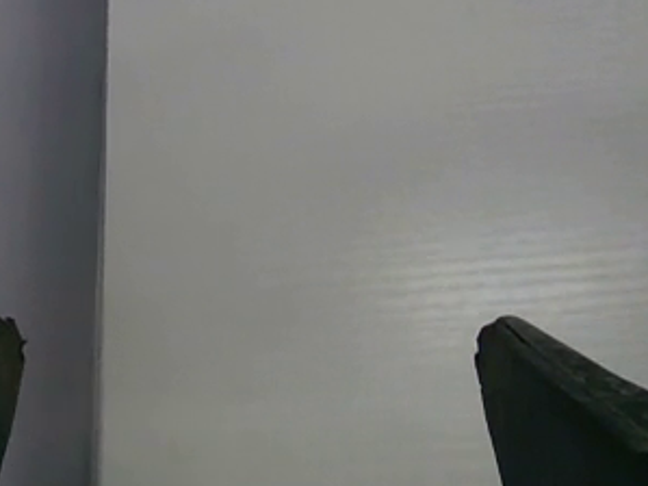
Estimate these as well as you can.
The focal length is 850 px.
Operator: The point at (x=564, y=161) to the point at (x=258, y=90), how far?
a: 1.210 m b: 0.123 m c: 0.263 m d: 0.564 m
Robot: b
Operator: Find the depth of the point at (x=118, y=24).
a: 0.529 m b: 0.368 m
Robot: b
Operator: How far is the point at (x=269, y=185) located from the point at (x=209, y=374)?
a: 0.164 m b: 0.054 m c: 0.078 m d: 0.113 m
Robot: c
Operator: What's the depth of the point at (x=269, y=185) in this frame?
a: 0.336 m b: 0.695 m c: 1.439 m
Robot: a
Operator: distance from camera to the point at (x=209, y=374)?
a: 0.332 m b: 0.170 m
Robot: a
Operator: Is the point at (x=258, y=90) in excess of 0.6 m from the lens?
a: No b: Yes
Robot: a
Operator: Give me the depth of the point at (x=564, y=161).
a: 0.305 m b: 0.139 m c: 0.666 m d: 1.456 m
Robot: a
